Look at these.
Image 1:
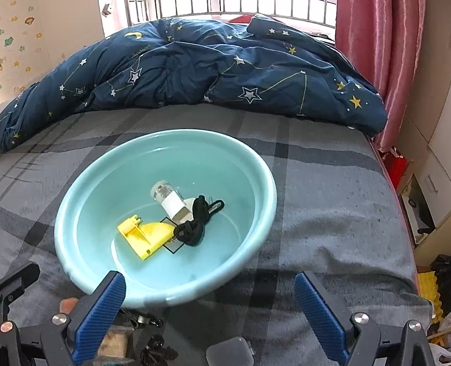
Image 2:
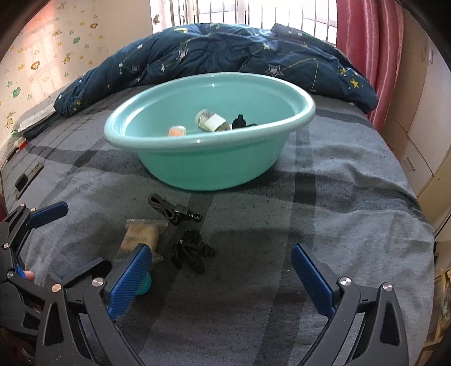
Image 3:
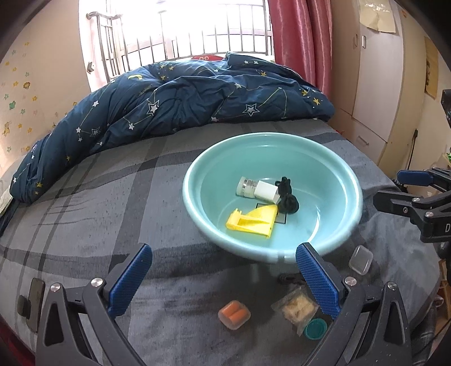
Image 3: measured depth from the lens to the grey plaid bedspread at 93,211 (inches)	13.8
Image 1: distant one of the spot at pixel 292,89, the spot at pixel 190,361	spot at pixel 292,89
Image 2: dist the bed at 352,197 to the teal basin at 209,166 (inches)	7.3
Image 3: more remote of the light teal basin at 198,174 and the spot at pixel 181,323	light teal basin at 198,174
